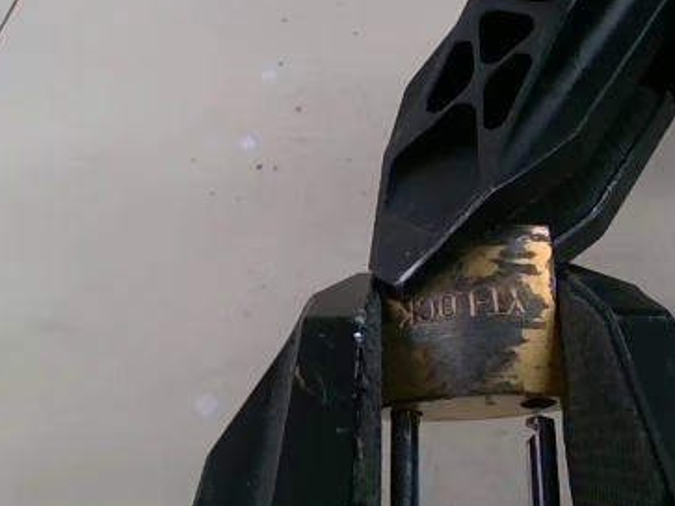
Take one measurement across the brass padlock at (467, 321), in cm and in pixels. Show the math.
True size ≈ 2.1 cm
Opposite edges: (461, 253), (476, 416)
Apparent size = √((476 - 461)² + (416 - 253)²) = 164 px
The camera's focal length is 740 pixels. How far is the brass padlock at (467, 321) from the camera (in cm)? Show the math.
Distance from the camera = focal length · true size / apparent size = 740 · 2.1 / 164 = 9.5 cm
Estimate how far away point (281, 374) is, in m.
0.072
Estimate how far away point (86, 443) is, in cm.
16.1
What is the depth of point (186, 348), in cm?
17.7
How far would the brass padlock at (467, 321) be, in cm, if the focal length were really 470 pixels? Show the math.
Distance from the camera = focal length · true size / apparent size = 470 · 2.1 / 164 = 6.0 cm
